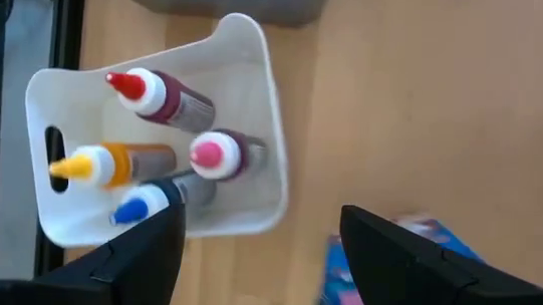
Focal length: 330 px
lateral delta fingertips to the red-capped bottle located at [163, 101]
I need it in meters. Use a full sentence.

The sideways correction needed to align the end effector with the red-capped bottle located at [163, 101] is 0.055 meters to the left.

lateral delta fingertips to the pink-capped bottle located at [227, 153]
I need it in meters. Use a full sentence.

The sideways correction needed to align the end effector with the pink-capped bottle located at [227, 153] is 0.013 meters to the left.

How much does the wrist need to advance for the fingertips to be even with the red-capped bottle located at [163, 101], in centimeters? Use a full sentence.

The along-axis distance from the fingertips to the red-capped bottle located at [163, 101] works out to 11.4 centimeters.

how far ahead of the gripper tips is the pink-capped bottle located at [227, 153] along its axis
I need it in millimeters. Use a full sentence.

The remaining forward travel before the fingers are even with the pink-capped bottle located at [227, 153] is 81 millimeters.

